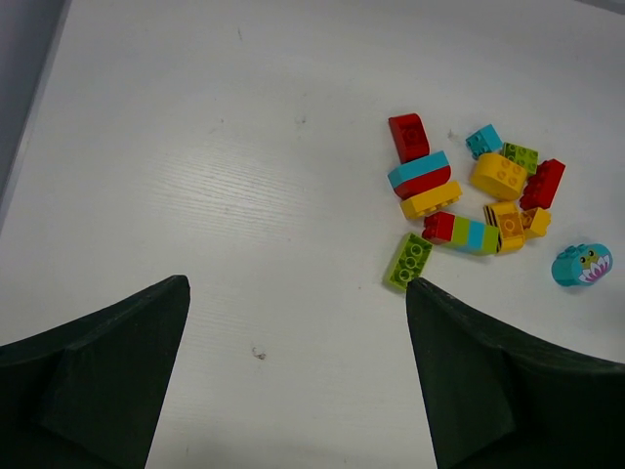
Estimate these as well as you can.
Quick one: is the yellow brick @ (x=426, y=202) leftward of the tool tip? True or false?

False.

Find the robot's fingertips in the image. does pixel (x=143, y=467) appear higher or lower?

Lower.

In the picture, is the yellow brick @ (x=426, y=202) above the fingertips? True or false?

True.

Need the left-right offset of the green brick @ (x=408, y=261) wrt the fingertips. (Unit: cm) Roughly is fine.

right: 12

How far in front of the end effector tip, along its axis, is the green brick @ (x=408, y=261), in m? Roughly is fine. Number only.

0.18

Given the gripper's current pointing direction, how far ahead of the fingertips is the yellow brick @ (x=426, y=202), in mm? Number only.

224

